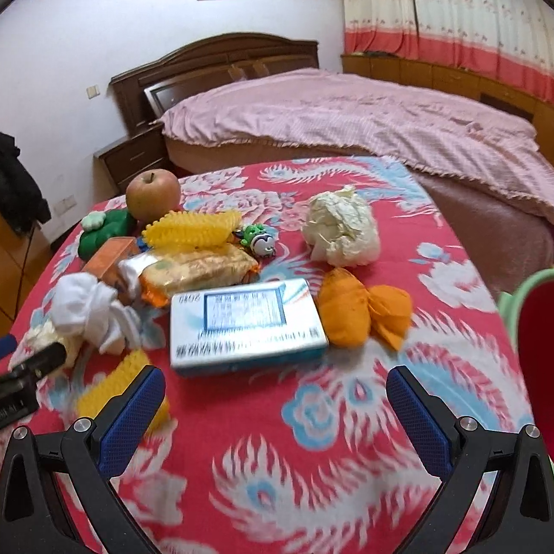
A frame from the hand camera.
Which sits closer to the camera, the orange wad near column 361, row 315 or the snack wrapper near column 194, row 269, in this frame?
The orange wad.
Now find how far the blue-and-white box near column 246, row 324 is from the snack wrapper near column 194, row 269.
~61mm.
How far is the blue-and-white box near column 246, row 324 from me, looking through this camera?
~151mm.
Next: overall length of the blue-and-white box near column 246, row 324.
~89mm.
